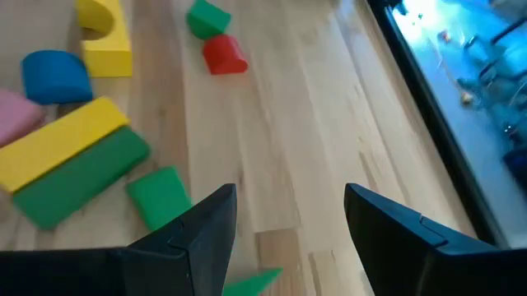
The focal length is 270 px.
1. Pushing the green cube located at (161, 197) over toward the yellow bar: right or left, camera view?
left
2. Which way should I slide the picture under the crop box to centre the yellow bar, left or right?
right
